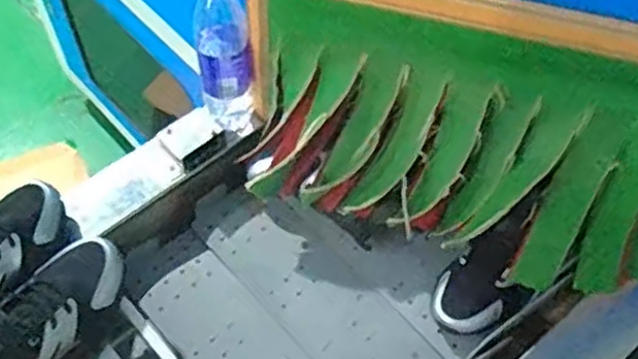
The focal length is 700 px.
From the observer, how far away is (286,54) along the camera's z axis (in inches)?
33.03

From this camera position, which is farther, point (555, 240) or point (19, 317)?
point (555, 240)

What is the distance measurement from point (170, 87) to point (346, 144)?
1.272 metres

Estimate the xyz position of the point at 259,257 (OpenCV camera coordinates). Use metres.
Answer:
(-0.079, 0.104, 0.924)

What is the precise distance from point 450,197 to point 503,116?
11.7 centimetres

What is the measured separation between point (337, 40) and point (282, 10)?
0.069 meters

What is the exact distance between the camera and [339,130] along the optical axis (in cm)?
87.8

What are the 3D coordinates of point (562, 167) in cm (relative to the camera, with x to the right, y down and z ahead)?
(27.3, -1.2, 79.8)

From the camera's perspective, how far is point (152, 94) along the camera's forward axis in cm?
200.9

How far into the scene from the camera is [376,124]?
841 millimetres

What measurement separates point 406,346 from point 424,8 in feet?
1.303

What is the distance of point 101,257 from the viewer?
2.589ft

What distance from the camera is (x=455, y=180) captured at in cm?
84.2

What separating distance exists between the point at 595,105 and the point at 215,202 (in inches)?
18.90

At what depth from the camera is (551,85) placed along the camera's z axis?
765 millimetres

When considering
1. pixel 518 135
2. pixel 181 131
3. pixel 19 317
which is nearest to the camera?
pixel 19 317

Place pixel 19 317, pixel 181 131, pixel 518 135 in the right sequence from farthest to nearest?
pixel 181 131 > pixel 518 135 > pixel 19 317

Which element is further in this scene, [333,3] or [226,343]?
[226,343]

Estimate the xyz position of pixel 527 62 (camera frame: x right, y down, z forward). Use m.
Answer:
(0.220, -0.123, 0.763)

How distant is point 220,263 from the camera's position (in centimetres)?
92.4

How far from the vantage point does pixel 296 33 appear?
2.678 feet

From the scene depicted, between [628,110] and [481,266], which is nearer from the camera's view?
[628,110]

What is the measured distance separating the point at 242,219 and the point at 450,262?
28.2 cm
